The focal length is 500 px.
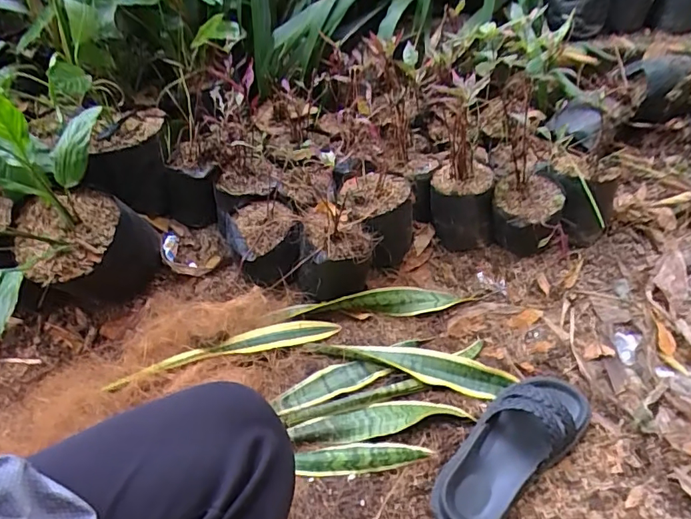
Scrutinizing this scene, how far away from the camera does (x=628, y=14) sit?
99.4cm

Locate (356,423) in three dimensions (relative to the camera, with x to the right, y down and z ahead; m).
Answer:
(0.014, 0.211, 0.642)

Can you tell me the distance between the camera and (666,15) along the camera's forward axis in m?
1.003

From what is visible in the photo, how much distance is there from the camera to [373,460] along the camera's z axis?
61.0 centimetres

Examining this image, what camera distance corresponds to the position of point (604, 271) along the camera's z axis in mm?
806

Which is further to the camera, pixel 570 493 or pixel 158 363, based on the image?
pixel 158 363

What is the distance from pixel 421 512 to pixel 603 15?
3.091 ft

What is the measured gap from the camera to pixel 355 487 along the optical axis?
1.957ft

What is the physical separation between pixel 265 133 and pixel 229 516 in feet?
2.329

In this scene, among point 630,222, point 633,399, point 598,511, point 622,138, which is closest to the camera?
point 598,511

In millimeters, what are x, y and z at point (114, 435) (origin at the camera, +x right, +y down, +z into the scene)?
(-204, 155, 440)

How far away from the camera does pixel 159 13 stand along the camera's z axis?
98.4 cm

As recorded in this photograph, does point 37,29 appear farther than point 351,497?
Yes

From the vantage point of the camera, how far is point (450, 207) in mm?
792

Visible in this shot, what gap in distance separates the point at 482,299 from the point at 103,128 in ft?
2.290

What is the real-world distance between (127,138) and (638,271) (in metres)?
0.852

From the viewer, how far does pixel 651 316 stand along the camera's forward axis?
28.92 inches

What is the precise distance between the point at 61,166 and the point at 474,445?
62.5 centimetres

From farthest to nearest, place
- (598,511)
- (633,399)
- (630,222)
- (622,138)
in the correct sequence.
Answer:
(622,138) > (630,222) > (633,399) > (598,511)

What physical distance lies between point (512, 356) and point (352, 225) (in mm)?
307

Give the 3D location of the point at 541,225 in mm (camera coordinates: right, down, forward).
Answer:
(295, -52, 753)

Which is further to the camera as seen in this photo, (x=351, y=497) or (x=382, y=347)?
(x=382, y=347)

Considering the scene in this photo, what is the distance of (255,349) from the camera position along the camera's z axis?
698 mm
